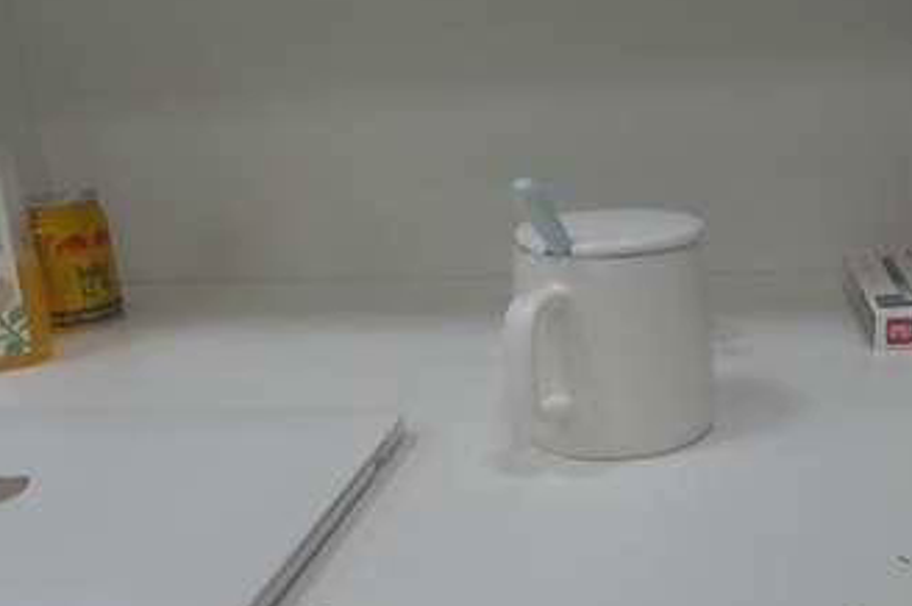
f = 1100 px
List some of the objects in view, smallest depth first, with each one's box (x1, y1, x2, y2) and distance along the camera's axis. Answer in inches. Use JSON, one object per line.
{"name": "white mug", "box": [503, 211, 712, 459], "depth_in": 18.2}
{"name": "yellow can", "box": [31, 189, 122, 328], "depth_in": 28.9}

